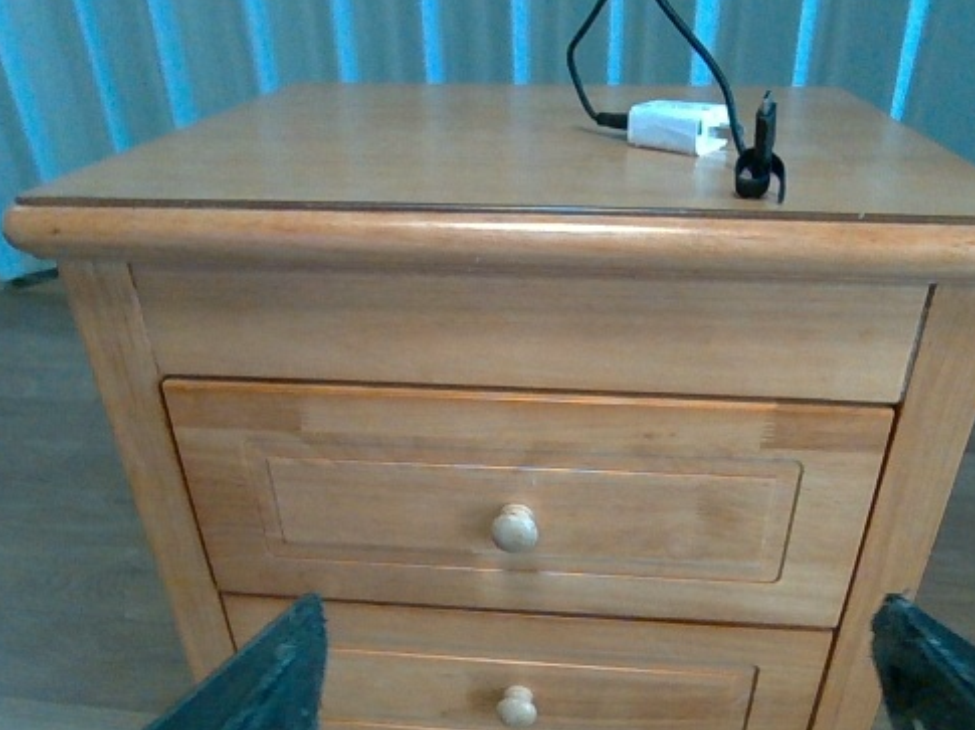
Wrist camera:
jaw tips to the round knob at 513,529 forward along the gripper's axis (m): 0.261
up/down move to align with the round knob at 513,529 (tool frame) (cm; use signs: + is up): -18.2
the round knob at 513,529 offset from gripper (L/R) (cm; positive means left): 1.2
